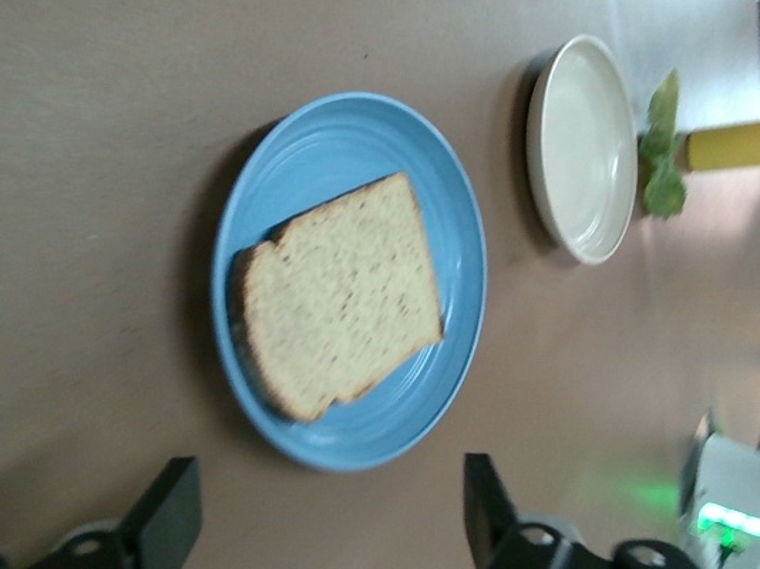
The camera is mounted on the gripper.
> Robot self-check: advance 8.2 cm in gripper direction; still short of the bread?
Yes
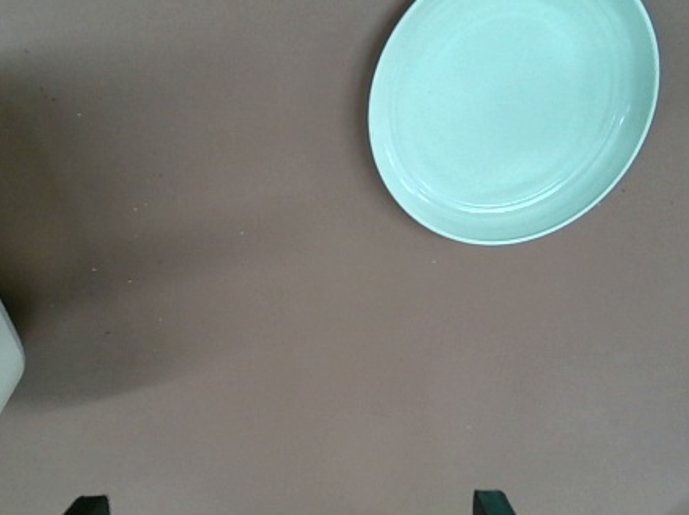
> Robot self-check: advance 60 cm in gripper direction; still short of the pale green plate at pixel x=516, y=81?
No
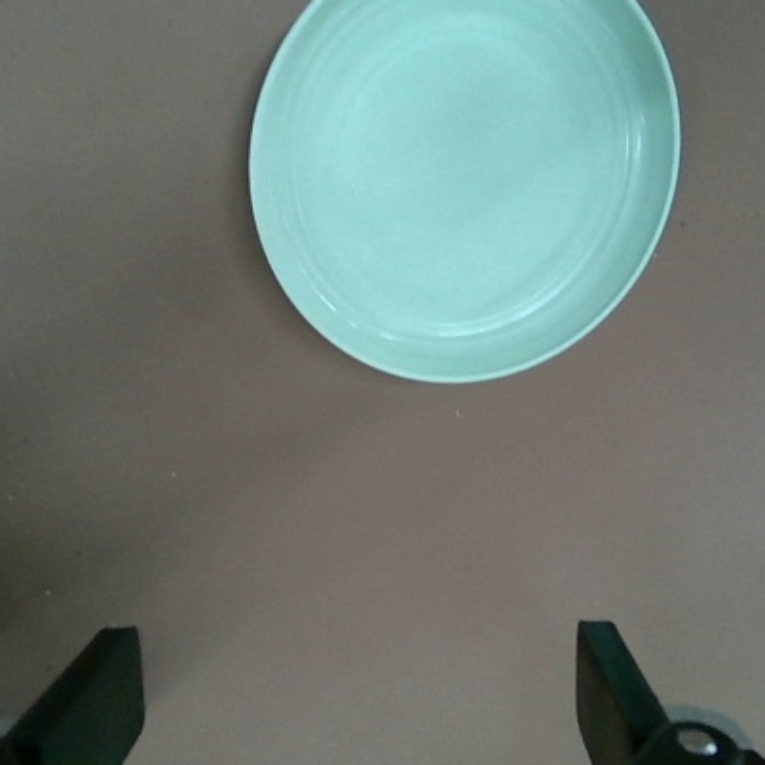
> Robot self-check: advance 8 cm in gripper direction; still short of the pale green plate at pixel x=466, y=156?
Yes
